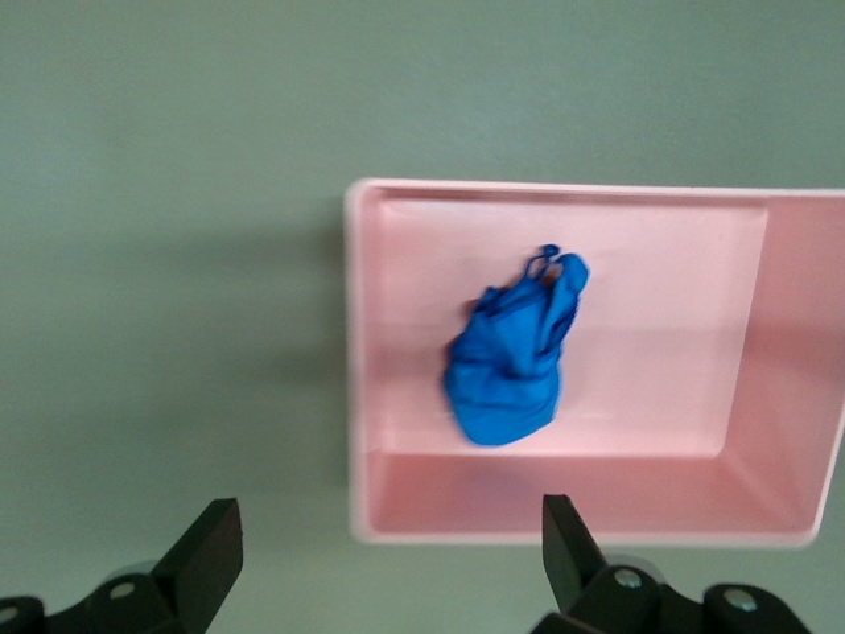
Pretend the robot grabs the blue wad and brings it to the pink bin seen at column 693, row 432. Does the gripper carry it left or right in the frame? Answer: right
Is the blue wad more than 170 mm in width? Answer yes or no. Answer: no
